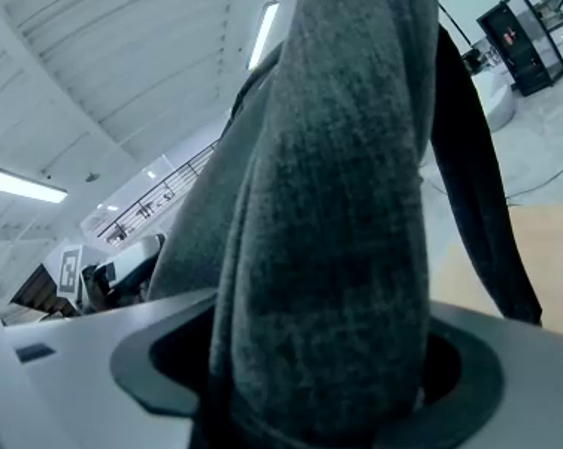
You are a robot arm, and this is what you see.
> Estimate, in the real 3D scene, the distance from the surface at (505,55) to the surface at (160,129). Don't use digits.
fifteen feet
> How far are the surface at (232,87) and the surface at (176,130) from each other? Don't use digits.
four feet
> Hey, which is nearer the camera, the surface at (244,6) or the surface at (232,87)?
the surface at (244,6)
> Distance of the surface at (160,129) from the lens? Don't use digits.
ten feet
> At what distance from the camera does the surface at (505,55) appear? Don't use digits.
four feet
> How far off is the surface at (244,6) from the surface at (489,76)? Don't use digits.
nine feet
